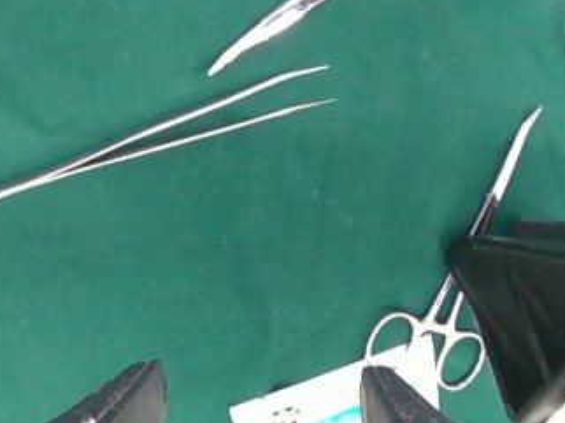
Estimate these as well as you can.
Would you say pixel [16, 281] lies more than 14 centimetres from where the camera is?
Yes
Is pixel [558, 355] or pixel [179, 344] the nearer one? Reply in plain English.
In the depth comparison of pixel [558, 355] and pixel [179, 344], the closer one is pixel [558, 355].
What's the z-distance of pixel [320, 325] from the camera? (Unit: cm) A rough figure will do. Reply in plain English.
From the lens, pixel [320, 325] is about 27 centimetres away.
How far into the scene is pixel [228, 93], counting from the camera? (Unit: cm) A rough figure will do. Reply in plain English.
From the lens, pixel [228, 93] is about 24 centimetres away.
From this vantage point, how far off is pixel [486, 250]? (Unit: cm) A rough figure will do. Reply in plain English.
Pixel [486, 250] has a depth from the camera of 25 centimetres.
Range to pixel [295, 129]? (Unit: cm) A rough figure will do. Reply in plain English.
Pixel [295, 129] lies at roughly 25 centimetres from the camera.
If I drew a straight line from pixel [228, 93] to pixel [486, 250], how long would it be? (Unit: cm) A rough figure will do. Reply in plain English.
Straight-line distance, pixel [228, 93] to pixel [486, 250]: 11 centimetres.
